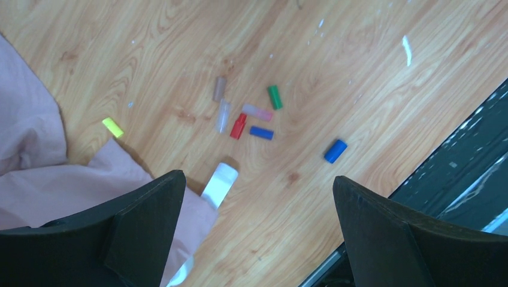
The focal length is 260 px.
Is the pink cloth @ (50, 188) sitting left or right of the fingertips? Easy: left.
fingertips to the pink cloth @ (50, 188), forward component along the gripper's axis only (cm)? Looks like 9.8 centimetres.
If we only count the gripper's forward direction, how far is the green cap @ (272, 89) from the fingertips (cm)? Roughly 18.0 centimetres ahead of the tips.
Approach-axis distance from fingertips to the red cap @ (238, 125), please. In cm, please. 15.4 centimetres or so.
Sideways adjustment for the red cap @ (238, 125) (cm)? Roughly 2.8 centimetres left.
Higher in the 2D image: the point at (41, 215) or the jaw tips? The jaw tips are higher in the 2D image.
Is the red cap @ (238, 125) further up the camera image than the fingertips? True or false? True.
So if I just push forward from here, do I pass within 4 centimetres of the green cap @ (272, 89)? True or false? false
